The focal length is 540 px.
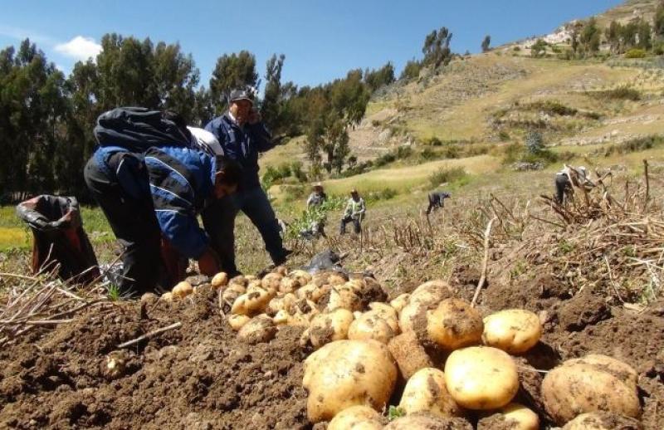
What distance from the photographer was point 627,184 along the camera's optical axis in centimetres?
343

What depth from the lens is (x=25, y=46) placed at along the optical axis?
1551 inches

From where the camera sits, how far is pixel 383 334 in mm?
2203

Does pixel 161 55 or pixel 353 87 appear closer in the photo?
pixel 161 55

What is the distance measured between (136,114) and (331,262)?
77.0 inches

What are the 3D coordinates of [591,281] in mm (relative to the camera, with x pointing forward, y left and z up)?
(2873, -1371, -353)

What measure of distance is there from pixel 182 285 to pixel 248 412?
1.53 m

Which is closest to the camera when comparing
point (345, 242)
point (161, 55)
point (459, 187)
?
point (345, 242)

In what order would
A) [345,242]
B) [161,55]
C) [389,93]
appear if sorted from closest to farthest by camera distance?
[345,242] → [161,55] → [389,93]

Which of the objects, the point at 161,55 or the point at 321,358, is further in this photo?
the point at 161,55

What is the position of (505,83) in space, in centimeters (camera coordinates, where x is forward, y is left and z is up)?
(6325, -2014, 1531)

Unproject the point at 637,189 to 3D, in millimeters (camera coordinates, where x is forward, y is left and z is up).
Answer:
(3604, -2027, 168)

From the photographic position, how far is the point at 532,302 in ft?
8.87

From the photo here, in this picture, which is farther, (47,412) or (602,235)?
(602,235)

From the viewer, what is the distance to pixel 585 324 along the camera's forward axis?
92.7 inches

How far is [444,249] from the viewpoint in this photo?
14.9ft

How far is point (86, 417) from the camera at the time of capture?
205 centimetres

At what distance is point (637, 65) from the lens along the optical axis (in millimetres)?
59469

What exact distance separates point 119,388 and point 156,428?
35 cm

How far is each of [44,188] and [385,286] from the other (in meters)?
35.2

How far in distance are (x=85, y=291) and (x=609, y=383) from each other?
2952mm

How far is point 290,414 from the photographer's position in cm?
198

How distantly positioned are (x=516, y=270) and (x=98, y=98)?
124 feet
